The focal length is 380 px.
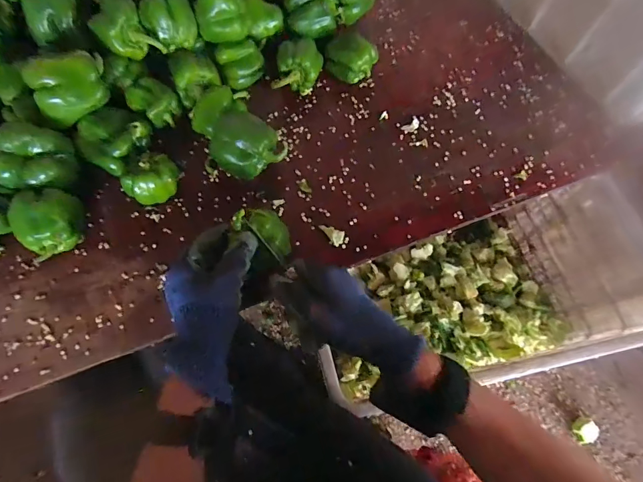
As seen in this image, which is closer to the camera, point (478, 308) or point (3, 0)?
point (3, 0)

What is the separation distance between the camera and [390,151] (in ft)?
1.73

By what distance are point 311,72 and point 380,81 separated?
0.11 metres

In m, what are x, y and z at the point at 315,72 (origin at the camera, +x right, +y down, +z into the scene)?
(-0.010, -0.242, 0.536)

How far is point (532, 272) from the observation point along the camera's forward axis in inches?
32.71

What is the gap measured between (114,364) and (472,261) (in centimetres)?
67.0

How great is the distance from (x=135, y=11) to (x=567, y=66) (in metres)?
0.60

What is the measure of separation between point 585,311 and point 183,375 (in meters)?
0.71

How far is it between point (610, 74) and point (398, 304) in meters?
0.47

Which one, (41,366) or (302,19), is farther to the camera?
(302,19)

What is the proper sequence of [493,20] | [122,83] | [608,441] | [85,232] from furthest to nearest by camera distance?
[608,441] → [493,20] → [122,83] → [85,232]

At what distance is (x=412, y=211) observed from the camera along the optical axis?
1.604 ft

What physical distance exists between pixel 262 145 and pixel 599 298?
63.6 centimetres

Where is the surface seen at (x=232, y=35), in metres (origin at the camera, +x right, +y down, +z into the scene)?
(-0.120, -0.278, 0.496)

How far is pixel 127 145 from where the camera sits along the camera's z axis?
47.2 centimetres

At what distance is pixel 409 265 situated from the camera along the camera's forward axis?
786 millimetres

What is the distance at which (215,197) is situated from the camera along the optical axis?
1.603 ft

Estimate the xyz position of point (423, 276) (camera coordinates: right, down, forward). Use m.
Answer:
(0.199, 0.070, 0.758)

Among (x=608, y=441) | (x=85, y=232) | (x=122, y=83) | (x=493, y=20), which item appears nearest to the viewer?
(x=85, y=232)

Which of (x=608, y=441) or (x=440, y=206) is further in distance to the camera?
(x=608, y=441)

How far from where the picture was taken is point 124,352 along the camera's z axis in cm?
41.2

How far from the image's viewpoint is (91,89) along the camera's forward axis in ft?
1.45

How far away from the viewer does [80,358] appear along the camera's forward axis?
40.0 cm
